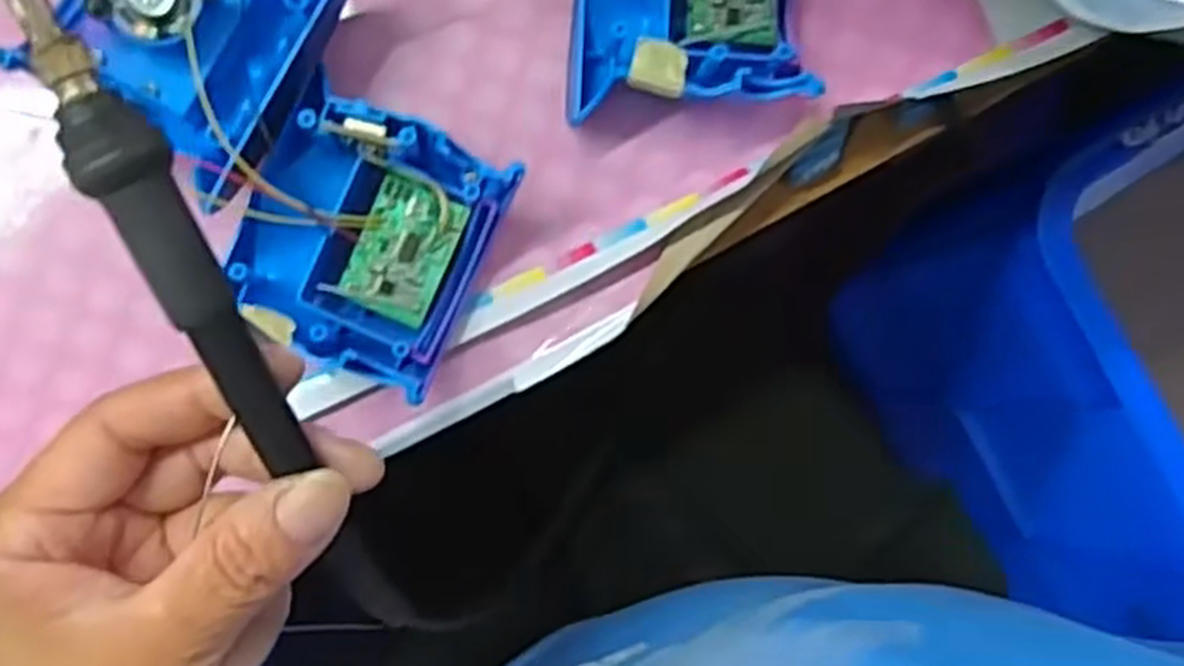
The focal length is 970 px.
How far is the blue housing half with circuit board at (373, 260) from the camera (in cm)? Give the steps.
Edges: (417, 119), (310, 360)
True size ≈ 8.6 cm
Size in pixels = sqrt((417 - 310)^2 + (360 - 119)^2) = 264 px
Distance = focal length * true size / size in pixels = 970 * 8.6 / 264 = 31.6 cm
